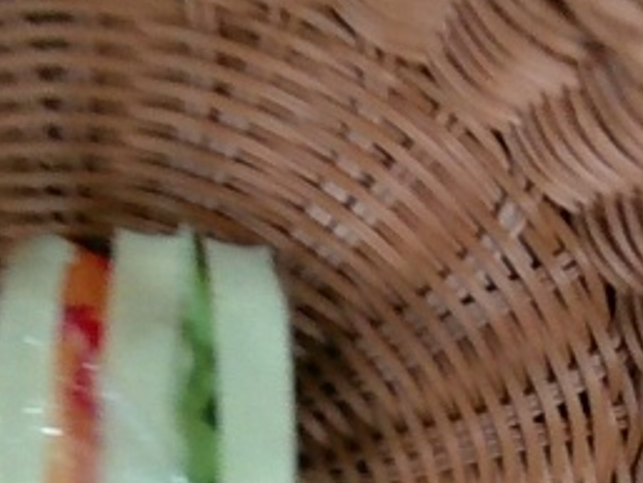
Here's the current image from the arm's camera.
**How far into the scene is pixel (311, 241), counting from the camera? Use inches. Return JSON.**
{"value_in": 7.1}

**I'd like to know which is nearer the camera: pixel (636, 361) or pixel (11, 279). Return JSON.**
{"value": "pixel (11, 279)"}

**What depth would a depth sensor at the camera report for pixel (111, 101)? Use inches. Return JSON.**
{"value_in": 7.0}

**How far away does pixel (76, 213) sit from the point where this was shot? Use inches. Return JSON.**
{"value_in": 7.2}

